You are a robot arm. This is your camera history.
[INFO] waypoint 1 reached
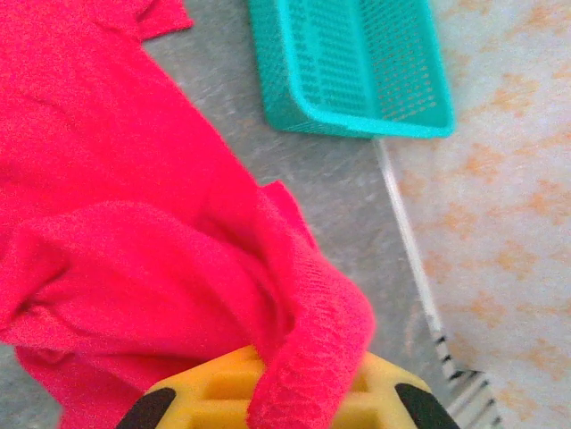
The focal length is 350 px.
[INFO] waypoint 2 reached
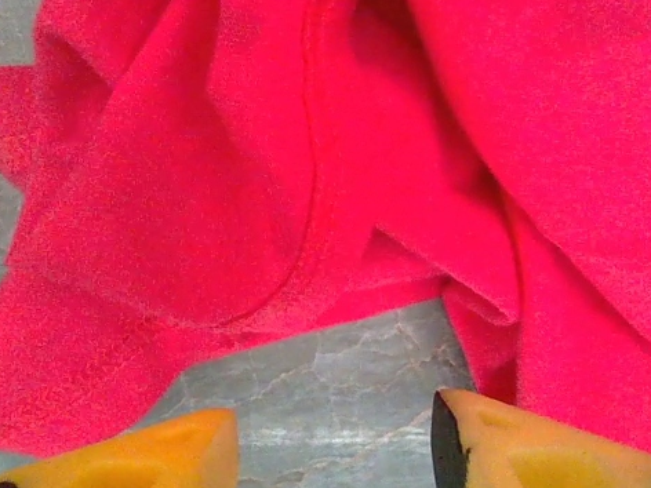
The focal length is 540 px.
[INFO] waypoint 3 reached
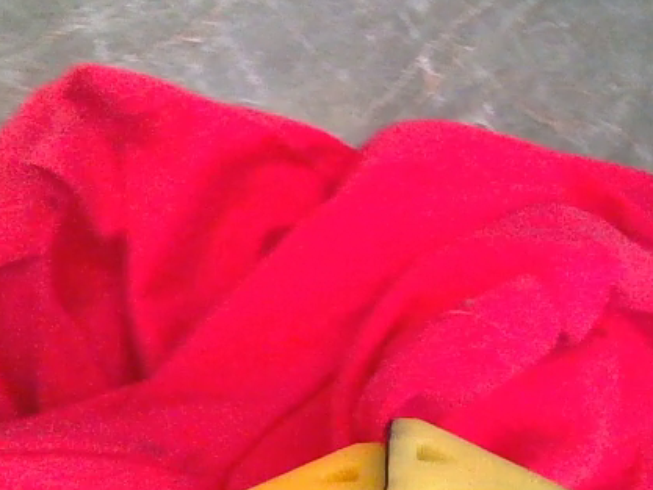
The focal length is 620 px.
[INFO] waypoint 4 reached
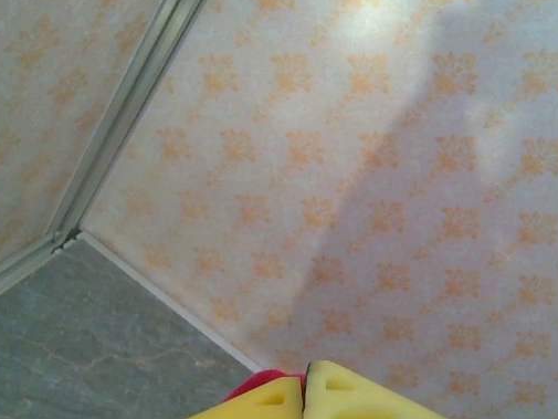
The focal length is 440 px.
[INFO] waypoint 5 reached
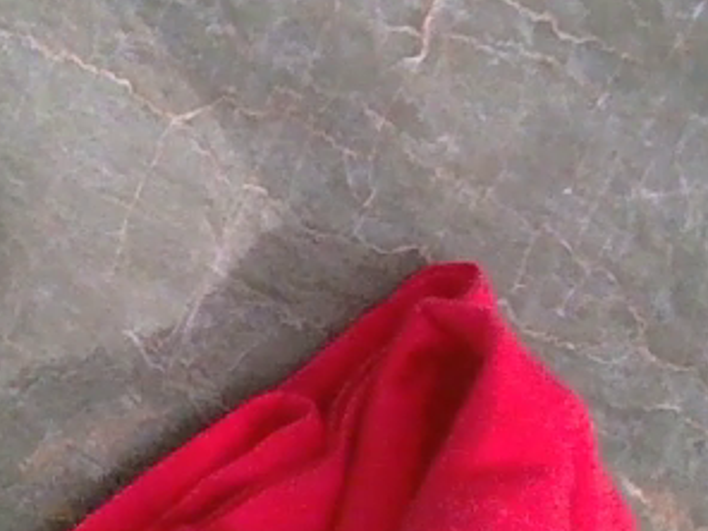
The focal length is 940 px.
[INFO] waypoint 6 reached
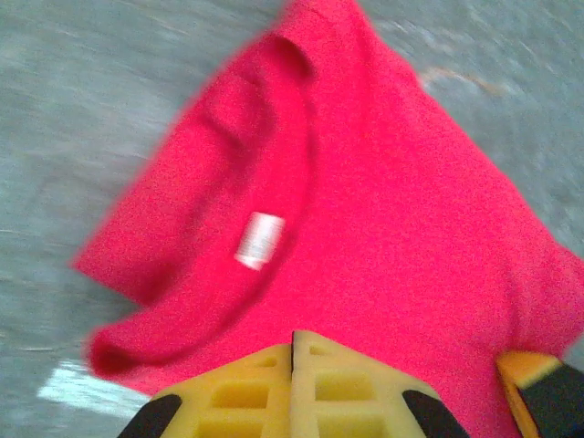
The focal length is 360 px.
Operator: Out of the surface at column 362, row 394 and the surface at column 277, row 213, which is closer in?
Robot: surface at column 362, row 394
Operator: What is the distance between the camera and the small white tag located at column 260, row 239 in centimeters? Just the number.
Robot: 18.6
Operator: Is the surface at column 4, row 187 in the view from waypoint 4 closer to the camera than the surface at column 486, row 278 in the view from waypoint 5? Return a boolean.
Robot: False
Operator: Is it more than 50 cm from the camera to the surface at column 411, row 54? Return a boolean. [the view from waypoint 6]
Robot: False
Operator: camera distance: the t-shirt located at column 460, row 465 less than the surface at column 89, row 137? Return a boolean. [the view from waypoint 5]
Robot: False
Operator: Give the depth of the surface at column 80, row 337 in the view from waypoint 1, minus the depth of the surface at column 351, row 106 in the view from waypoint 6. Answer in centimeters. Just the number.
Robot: 4.0
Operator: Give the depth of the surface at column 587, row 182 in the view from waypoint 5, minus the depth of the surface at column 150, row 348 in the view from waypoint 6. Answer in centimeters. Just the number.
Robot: 4.4
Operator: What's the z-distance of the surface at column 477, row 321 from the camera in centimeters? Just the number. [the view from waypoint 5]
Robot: 18.8
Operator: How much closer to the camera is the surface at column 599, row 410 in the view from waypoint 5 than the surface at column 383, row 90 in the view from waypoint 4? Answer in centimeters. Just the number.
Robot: 27.6
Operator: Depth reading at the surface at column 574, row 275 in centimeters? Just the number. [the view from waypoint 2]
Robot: 13.4
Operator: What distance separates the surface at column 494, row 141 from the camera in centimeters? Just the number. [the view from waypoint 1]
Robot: 46.9
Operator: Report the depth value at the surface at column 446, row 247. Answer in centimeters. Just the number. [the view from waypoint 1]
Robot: 55.8
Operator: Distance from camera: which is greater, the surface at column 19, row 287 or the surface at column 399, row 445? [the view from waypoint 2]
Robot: surface at column 399, row 445
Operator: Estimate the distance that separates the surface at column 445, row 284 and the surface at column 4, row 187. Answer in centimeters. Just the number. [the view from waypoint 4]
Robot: 56.4
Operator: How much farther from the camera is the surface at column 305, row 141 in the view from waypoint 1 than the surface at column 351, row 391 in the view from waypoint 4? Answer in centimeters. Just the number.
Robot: 38.0
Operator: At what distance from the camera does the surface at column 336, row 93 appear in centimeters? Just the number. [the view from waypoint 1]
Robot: 49.6
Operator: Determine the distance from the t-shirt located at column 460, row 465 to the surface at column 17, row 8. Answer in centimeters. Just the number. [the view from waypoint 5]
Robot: 12.2
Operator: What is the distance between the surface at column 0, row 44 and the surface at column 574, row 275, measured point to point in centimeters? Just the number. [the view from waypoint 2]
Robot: 16.4
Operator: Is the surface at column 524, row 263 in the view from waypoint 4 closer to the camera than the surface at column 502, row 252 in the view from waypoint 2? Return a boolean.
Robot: False
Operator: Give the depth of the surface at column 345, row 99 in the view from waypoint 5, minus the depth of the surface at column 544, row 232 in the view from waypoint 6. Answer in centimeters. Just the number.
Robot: -7.6
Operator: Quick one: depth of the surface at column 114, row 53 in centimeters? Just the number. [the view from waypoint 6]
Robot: 18.0
